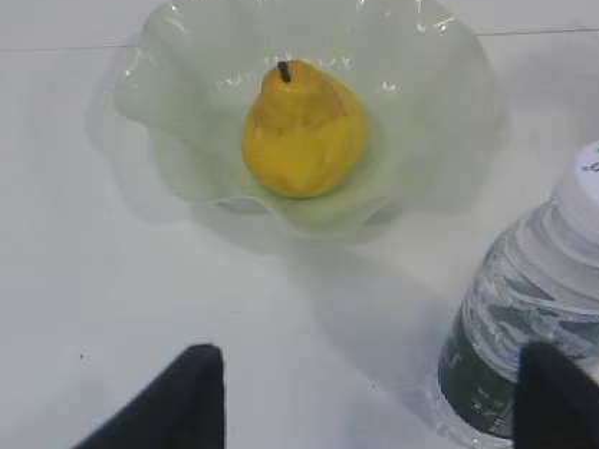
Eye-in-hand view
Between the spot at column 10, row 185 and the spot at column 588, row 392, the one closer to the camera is the spot at column 588, row 392.
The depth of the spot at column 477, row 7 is 533 mm.
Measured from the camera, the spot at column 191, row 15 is 437 mm away.
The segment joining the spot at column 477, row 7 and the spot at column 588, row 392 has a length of 486 mm.
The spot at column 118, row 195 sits 419 mm from the camera.
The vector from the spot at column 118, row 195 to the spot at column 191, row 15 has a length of 119 mm.
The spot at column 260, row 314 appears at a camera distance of 376 mm.
